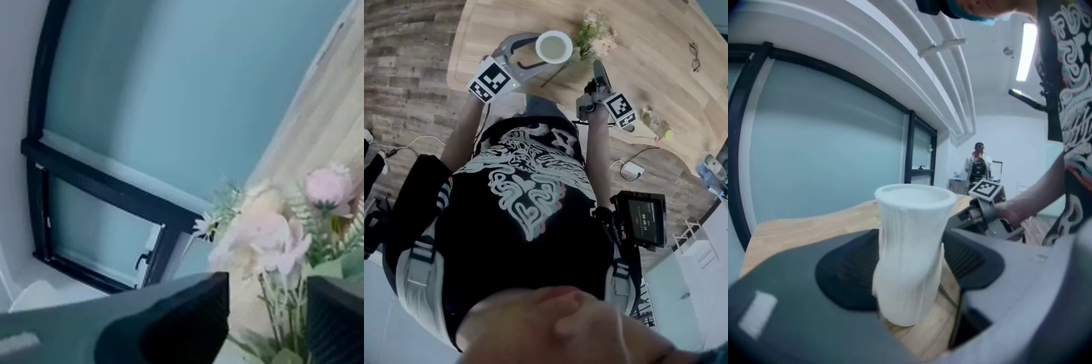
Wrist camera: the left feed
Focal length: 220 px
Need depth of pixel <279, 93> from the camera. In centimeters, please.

It's roughly 81.7cm from the lens.

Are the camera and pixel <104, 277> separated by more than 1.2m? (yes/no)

Yes

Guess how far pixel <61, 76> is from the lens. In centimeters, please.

Around 105.6cm.

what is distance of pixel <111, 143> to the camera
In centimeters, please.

It's roughly 115.6cm from the lens.

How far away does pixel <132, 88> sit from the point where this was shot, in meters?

0.988m.

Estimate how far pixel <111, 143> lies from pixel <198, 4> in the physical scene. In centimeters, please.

Looks like 74.1cm.

